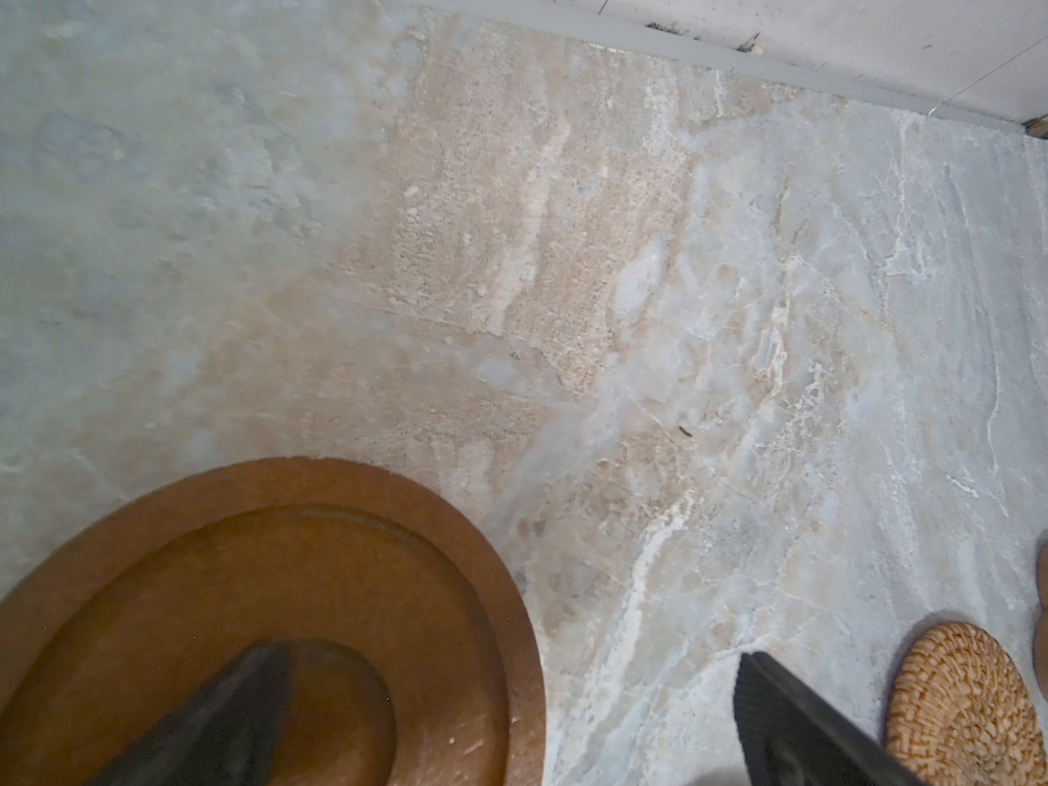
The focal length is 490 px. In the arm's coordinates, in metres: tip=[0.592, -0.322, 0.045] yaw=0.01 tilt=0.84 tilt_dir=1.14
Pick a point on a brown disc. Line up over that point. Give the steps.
Brown disc: pixel (326, 556)
Spot straight below the gripper: (471, 647)
Error right in the image ≈ -0.033 m
Error up in the image ≈ 0.019 m
Image right, in the arm's axes = (cos(yaw), sin(yaw)) = (cos(0.01), sin(0.01)) = (1.000, 0.010)
Image up, in the arm's axes = (-sin(yaw), cos(yaw)) = (-0.010, 1.000)
Move = error right × image right + error up × image up = -0.033 × (1.000, 0.010) + 0.019 × (-0.010, 1.000) = (-0.033, 0.019) m
Goal = tip + move = (0.592, -0.322) + (-0.033, 0.019) = (0.559, -0.303) m
Length of the move = √((-0.033)² + 0.019²) = 0.038 m
Already lined up (within 0.02 m)? 0.038 ≥ 0.02, so no
